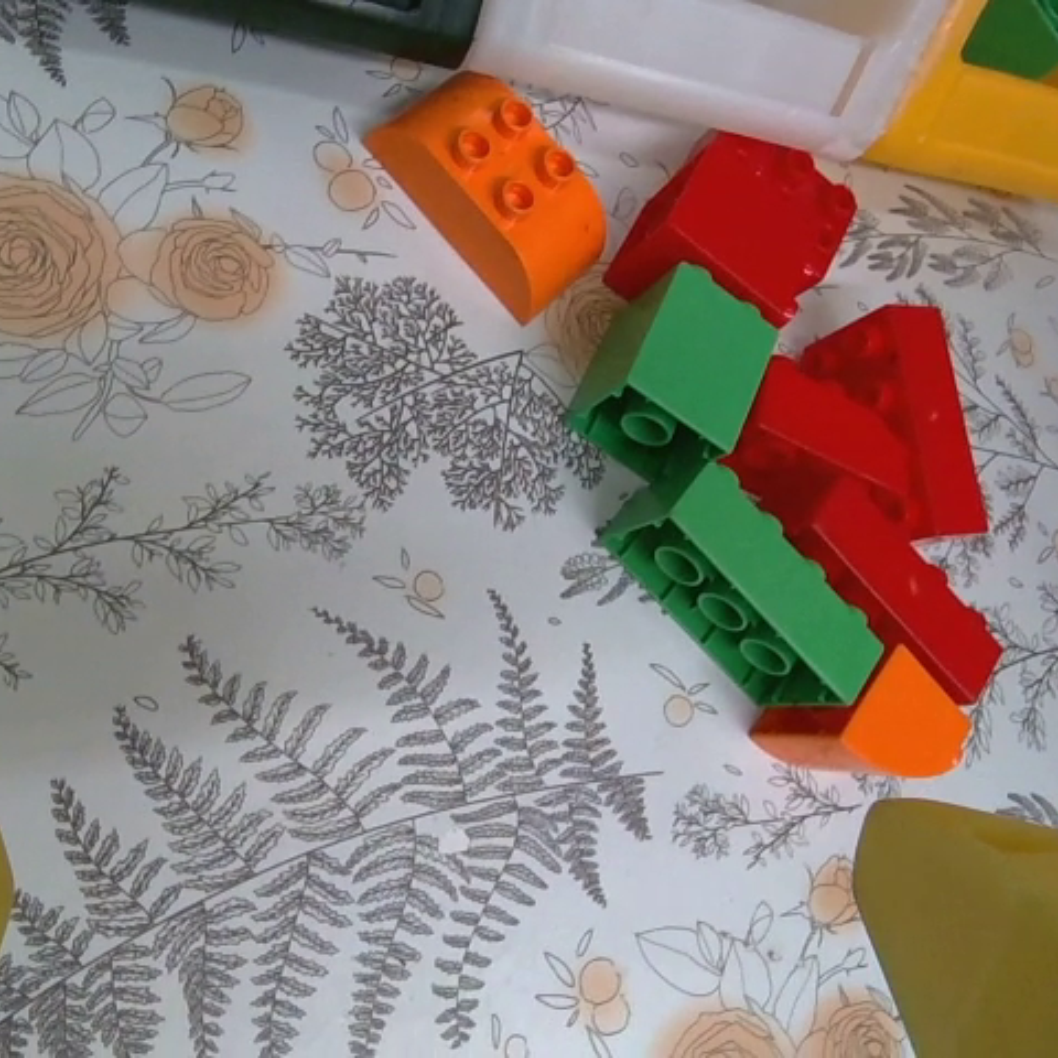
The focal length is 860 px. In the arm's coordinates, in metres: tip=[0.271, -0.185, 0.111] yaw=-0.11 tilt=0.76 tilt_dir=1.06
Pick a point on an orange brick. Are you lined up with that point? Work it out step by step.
Orange brick: at (497, 166)
Where the gripper would land, going straight down: (272, 796)
Gap right in the image ≈ 0.047 m
Gap up in the image ≈ 0.148 m
Image right, in the arm's axes = (cos(yaw), sin(yaw)) = (cos(-0.11), sin(-0.11)) = (0.994, -0.110)
Image up, in the arm's axes = (-sin(yaw), cos(yaw)) = (0.110, 0.994)
Move = gap right × image right + gap up × image up = 0.047 × (0.994, -0.110) + 0.148 × (0.110, 0.994) = (0.063, 0.142) m
Target = tip + move = (0.271, -0.185) + (0.063, 0.142) = (0.334, -0.043) m
Distance to move = √(0.063² + 0.142²) = 0.155 m
Lined up (within 0.02 m)? 0.155 ≥ 0.02, so no
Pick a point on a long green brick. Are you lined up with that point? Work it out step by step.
Long green brick: at (750, 585)
Where the gripper would land, going straight down: (272, 796)
Gap right in the image ≈ 0.102 m
Gap up in the image ≈ 0.044 m
Image right, in the arm's axes = (cos(yaw), sin(yaw)) = (cos(-0.11), sin(-0.11)) = (0.994, -0.110)
Image up, in the arm's axes = (-sin(yaw), cos(yaw)) = (0.110, 0.994)
Move = gap right × image right + gap up × image up = 0.102 × (0.994, -0.110) + 0.044 × (0.110, 0.994) = (0.106, 0.033) m
Target = tip + move = (0.271, -0.185) + (0.106, 0.033) = (0.377, -0.152) m
Distance to move = √(0.106² + 0.033²) = 0.111 m
Lined up (within 0.02 m)? 0.111 ≥ 0.02, so no
